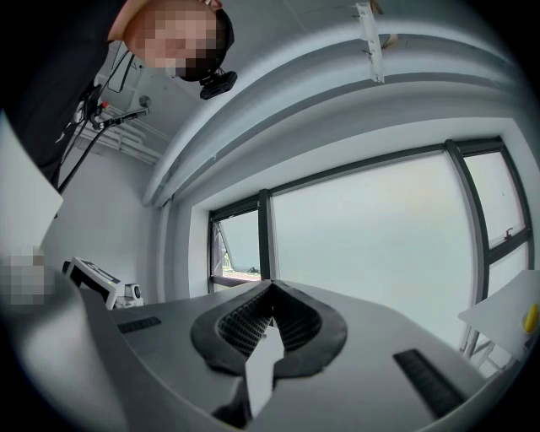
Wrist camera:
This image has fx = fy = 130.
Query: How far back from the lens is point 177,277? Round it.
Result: Around 1.41 m
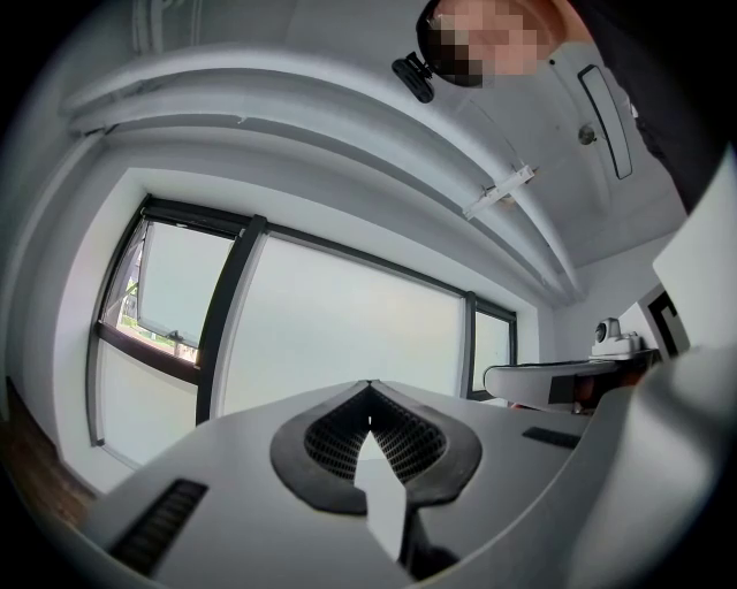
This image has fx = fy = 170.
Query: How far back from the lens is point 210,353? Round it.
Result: Around 0.61 m
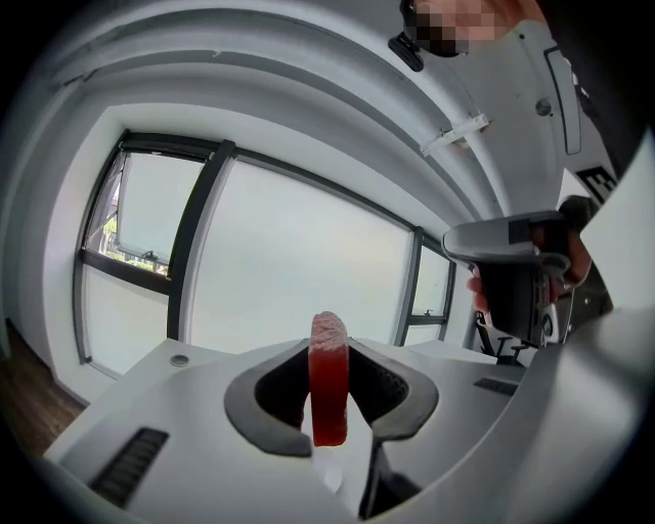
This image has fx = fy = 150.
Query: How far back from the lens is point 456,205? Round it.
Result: Around 1.14 m
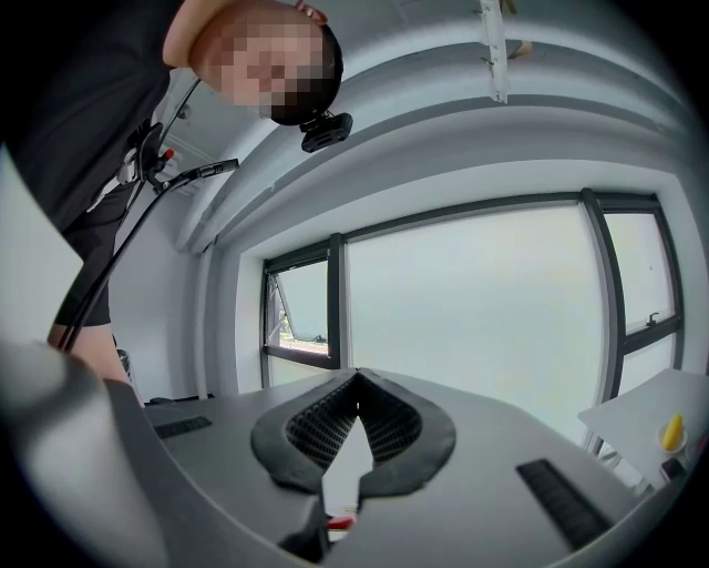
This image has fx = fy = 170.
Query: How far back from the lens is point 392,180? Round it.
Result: Around 0.69 m
